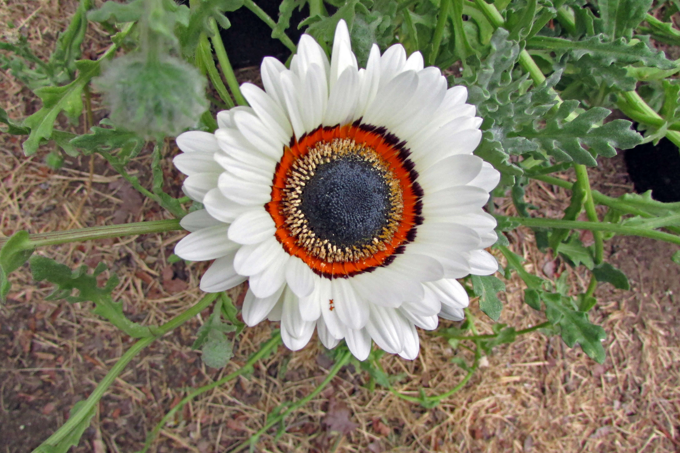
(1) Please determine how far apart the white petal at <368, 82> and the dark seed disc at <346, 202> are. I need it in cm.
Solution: 3.8 centimeters.
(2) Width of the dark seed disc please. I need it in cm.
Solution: 2.6 centimeters.
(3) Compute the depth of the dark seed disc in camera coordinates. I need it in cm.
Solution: 18.4 centimeters.
